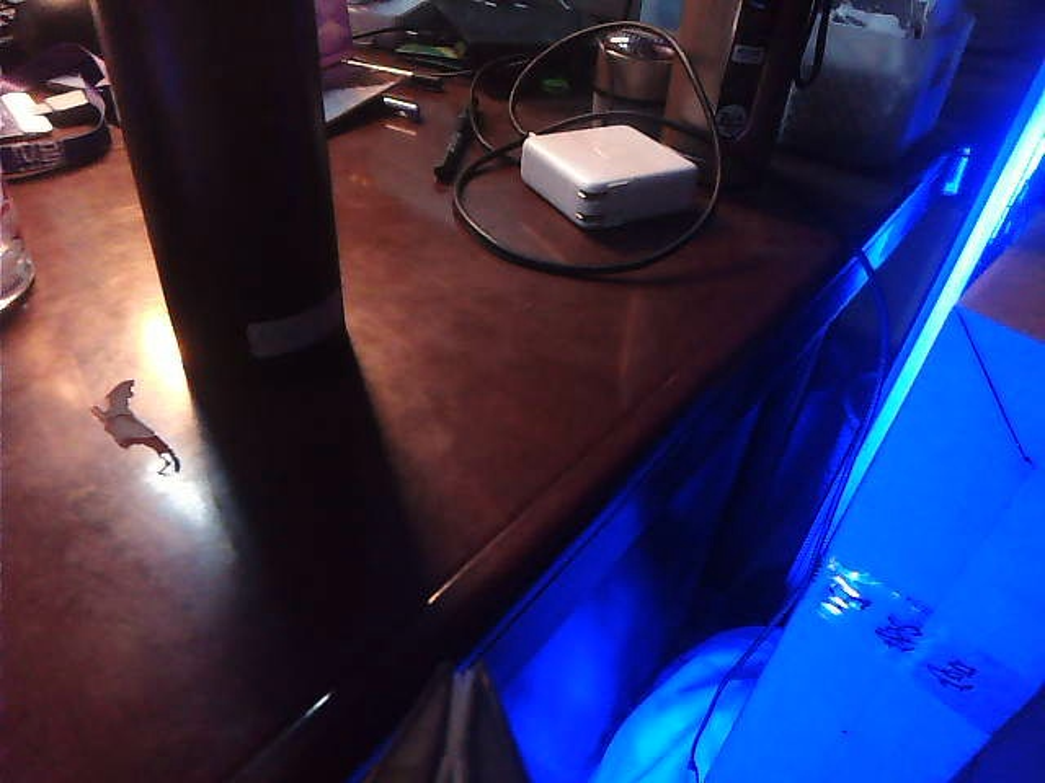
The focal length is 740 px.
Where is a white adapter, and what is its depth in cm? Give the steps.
Location: (608, 175)
Opposite edges: (531, 186), (694, 165)
Apparent size = sqrt((694 - 531)^2 + (186 - 165)^2) = 164 px
True size ≈ 9.6 cm
Depth = focal length * true size / apparent size = 740 * 9.6 / 164 = 43.3 cm
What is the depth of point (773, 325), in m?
0.37
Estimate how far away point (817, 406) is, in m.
1.15
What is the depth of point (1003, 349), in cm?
30.8
